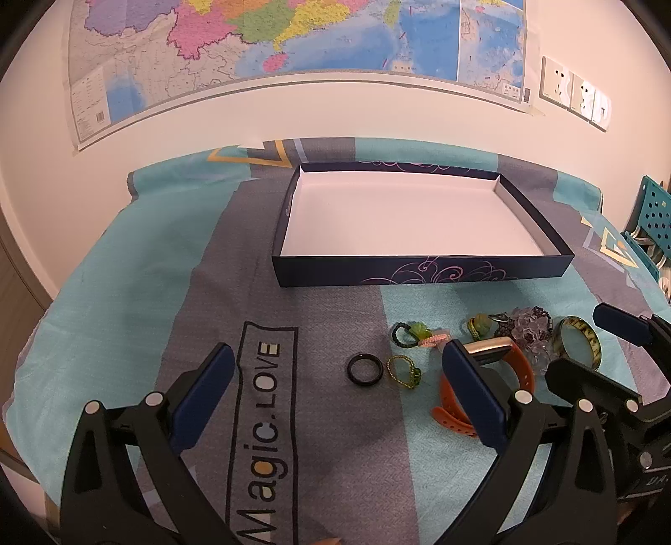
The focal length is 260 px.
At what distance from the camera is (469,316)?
0.181m

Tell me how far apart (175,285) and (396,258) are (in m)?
0.203

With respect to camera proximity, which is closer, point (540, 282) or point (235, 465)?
point (235, 465)

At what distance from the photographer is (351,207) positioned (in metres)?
0.295

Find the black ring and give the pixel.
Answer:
(365, 367)

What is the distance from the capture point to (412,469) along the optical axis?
10.7cm

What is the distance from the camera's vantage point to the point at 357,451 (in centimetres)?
11.8

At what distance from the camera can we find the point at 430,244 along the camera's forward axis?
0.245 m

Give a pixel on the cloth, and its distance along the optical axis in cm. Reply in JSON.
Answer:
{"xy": [126, 273], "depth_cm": 23.0}

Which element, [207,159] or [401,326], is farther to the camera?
[207,159]

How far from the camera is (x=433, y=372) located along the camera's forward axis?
15.1 centimetres

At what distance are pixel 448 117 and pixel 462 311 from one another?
13.15 inches

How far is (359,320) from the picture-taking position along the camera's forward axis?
0.185 meters

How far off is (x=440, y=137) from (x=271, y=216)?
0.304 m

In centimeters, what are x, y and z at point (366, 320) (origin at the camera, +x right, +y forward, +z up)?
(2.1, 18.4, -3.5)

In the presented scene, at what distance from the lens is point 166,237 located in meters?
0.273

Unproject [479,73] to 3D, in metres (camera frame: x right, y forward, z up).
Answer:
(0.230, 0.275, 0.320)

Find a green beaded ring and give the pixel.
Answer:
(404, 371)

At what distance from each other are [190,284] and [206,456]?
15.5 cm

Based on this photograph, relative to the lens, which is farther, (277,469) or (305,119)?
(305,119)
